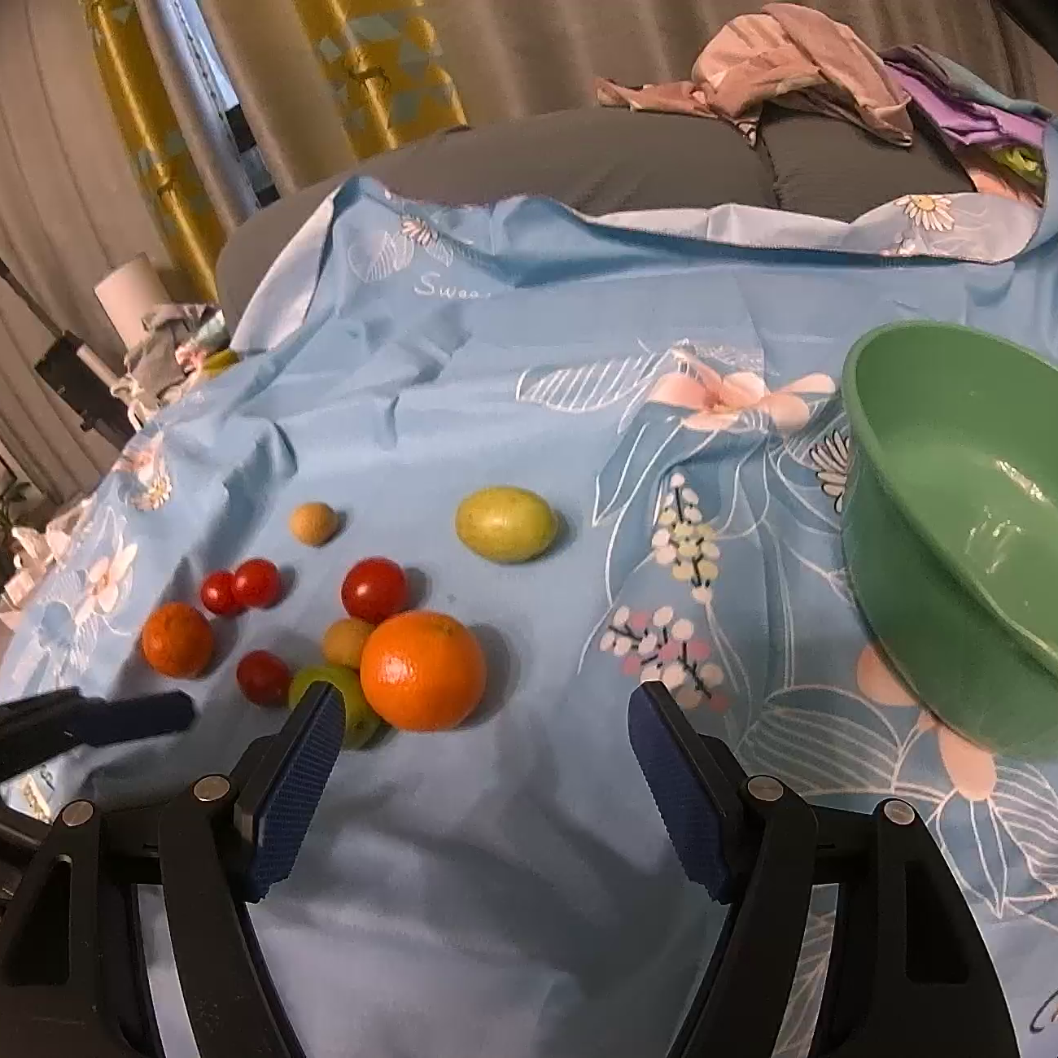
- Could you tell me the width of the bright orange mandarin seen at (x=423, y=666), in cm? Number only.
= 4.4
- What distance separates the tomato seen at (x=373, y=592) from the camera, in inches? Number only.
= 8.6
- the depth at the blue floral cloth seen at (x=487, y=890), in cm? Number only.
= 12.3
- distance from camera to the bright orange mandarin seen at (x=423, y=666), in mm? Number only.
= 165
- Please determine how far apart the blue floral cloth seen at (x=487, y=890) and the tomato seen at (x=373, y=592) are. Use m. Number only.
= 0.135
